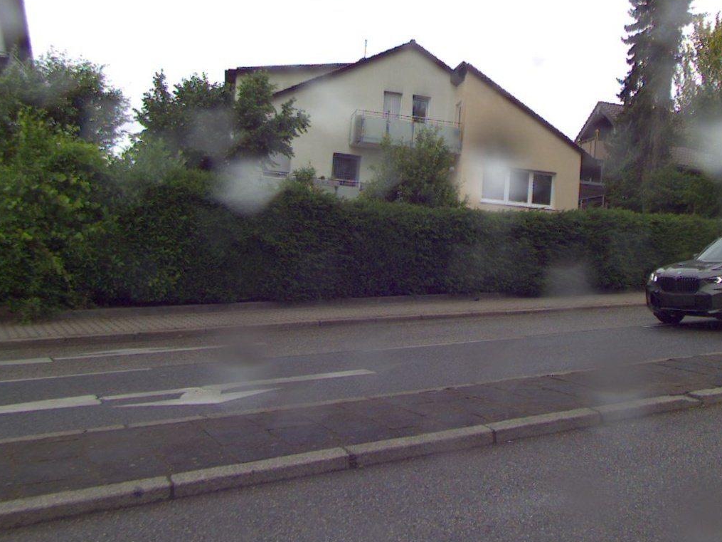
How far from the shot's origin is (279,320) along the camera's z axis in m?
13.0

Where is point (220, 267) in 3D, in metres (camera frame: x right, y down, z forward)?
(-2.84, -0.09, 14.31)

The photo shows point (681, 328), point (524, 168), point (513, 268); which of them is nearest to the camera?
point (681, 328)

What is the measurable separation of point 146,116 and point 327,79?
762cm

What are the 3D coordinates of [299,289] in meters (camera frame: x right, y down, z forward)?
(-1.33, 0.38, 15.28)

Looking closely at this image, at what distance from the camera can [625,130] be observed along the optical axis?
31705 millimetres

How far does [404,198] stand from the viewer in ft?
55.8

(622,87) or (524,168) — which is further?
(622,87)

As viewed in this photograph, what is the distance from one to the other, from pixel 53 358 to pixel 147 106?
1356cm

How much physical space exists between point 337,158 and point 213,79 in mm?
6332

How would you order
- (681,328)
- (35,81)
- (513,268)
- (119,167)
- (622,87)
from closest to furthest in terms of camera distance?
1. (681,328)
2. (119,167)
3. (35,81)
4. (513,268)
5. (622,87)

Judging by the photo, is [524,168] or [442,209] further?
[524,168]

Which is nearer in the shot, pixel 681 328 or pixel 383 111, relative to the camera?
pixel 681 328

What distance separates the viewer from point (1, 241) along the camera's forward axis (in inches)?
487

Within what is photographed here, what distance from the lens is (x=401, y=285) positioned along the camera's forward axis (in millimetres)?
16695

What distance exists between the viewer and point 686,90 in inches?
1087

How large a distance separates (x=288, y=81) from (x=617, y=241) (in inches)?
578

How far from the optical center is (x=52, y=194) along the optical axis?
505 inches

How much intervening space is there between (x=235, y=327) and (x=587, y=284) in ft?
37.3

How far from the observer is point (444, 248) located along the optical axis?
1713cm

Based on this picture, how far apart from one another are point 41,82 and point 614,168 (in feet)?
82.1

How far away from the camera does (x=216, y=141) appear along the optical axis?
23.7 metres

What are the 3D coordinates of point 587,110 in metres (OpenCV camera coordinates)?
(14.84, -10.16, 45.03)
